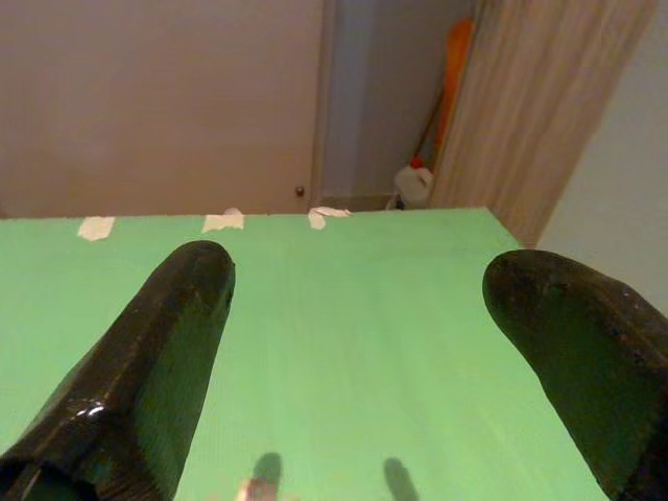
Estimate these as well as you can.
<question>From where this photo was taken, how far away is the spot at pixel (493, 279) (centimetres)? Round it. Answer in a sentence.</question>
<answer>In camera coordinates, the spot at pixel (493, 279) has a depth of 10 cm.</answer>
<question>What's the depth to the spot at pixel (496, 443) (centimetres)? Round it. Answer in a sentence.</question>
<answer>Seen from the camera, the spot at pixel (496, 443) lies at a depth of 29 cm.</answer>
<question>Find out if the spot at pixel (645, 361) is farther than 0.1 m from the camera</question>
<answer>no</answer>
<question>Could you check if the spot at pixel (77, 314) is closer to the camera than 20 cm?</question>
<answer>no</answer>
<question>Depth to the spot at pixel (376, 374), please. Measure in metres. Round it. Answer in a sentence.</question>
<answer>Relative to the camera, the spot at pixel (376, 374) sits at a depth of 0.33 m.</answer>
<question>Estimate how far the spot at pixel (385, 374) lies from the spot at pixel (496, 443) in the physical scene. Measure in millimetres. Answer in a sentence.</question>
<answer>The distance from the spot at pixel (496, 443) to the spot at pixel (385, 374) is 90 mm.</answer>
